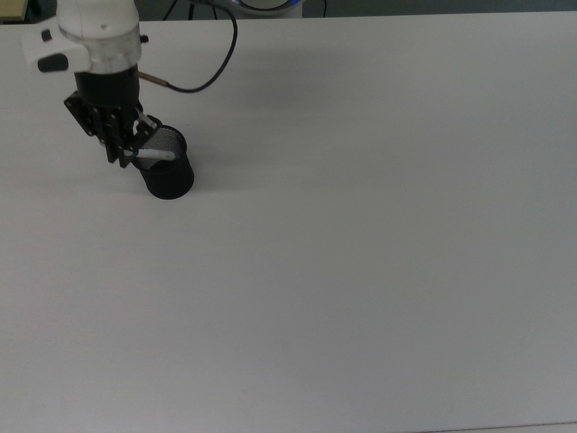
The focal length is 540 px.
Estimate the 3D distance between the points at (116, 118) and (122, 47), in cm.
11.4
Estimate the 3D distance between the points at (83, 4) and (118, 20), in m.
0.040
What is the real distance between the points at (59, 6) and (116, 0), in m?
0.064
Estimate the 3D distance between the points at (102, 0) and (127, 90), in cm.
12.6
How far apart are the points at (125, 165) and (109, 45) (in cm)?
22.1
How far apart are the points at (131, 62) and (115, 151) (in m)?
0.182
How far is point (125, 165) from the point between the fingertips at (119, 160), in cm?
1.4
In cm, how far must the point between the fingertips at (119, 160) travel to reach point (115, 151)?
1.7
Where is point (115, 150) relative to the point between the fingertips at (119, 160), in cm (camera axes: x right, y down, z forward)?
-0.3, -1.4, -1.1
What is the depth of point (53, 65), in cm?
59.1
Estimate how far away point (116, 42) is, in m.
0.591
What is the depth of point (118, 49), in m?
0.598
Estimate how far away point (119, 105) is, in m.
0.661
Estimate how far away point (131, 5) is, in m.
0.588
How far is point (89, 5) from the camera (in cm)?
55.0
